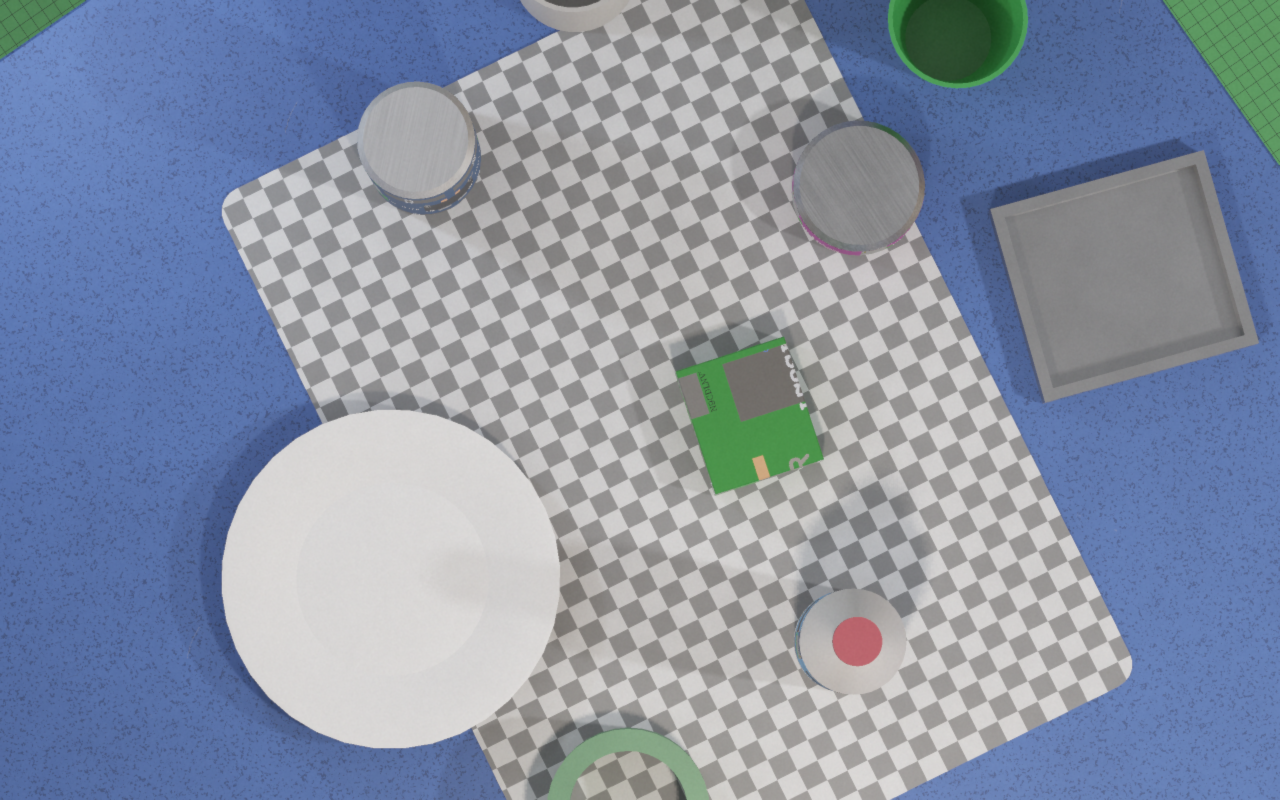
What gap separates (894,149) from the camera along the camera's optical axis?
273.7 cm

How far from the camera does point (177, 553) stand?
2.759 metres

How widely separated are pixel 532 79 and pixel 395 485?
28.0cm

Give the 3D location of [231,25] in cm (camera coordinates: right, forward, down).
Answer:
(-26.7, 277.9, -24.5)

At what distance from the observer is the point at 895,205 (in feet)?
8.972

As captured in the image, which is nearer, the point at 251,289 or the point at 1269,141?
the point at 251,289

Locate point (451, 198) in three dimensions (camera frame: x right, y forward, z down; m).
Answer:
(-0.120, 2.717, -0.129)

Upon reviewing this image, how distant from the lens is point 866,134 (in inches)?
107.76

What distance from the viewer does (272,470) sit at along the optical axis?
274.0 cm

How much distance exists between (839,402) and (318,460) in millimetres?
340

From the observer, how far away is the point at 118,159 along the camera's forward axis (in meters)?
2.774

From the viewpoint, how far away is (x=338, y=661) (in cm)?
274.9

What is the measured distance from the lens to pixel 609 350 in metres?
2.765

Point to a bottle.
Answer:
[850, 641]

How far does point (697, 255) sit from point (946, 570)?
26.1cm

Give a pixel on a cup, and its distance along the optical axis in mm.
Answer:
[958, 38], 2774 mm
